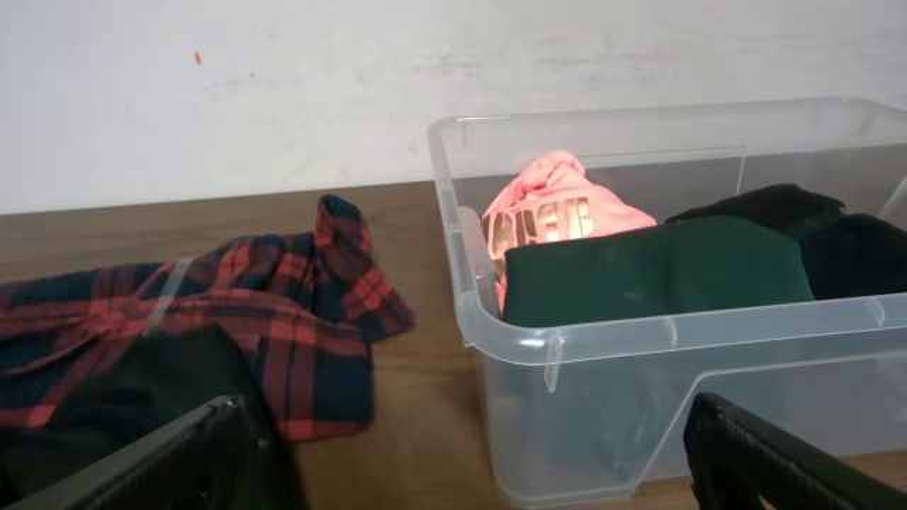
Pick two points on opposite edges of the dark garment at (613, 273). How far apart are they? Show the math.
Physical span: about 17.0 cm
Edges: (508, 284), (799, 255)
Span in the image = sqrt((799 - 508)^2 + (284 - 255)^2) = 292 px
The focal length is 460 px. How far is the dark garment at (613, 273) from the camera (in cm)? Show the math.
Depth = focal length * physical span / span in the image = 460 * 17.0 / 292 = 26.8 cm
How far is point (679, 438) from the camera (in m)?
0.228
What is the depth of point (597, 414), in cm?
20.6
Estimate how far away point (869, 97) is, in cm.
64.7
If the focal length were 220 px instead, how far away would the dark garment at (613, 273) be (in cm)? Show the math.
Depth = focal length * physical span / span in the image = 220 * 17.0 / 292 = 12.8 cm
